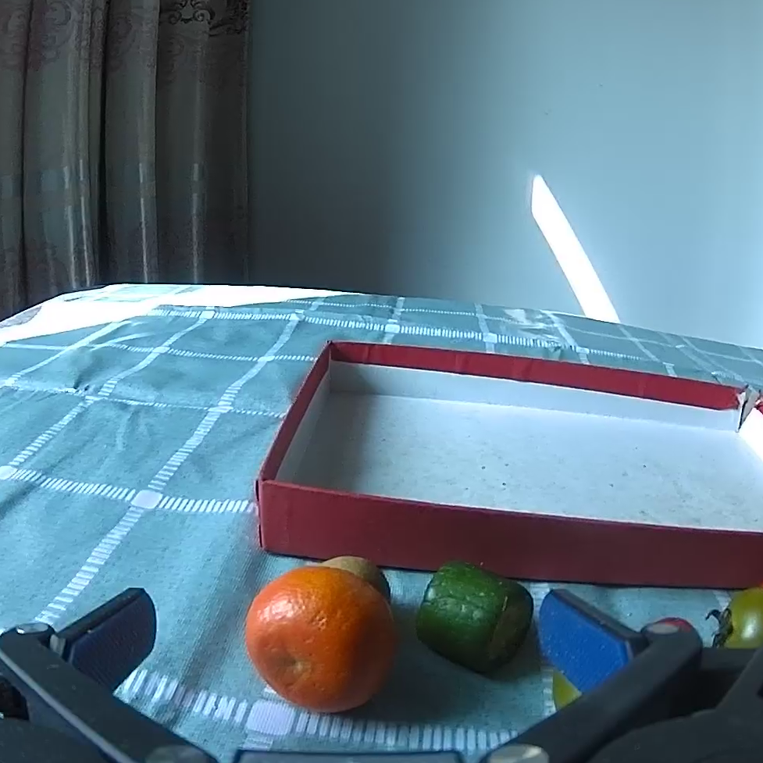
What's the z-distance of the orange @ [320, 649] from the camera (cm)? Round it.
~15 cm
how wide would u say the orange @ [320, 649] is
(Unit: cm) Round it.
~4 cm
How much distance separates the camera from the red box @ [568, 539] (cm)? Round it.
~21 cm
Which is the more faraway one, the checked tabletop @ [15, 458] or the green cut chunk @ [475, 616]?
the checked tabletop
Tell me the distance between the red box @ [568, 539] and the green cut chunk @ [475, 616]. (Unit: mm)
~58 mm
